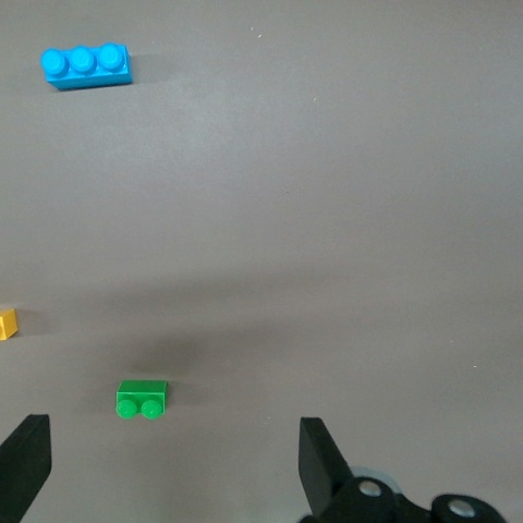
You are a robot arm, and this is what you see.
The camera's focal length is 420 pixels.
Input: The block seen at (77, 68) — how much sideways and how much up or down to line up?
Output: 13.0 centimeters to the left, then 25.5 centimeters up
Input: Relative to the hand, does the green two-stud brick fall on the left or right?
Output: left
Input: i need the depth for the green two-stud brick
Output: approx. 54.5 centimeters
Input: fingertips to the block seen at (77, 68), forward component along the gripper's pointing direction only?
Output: approx. 32.5 centimeters
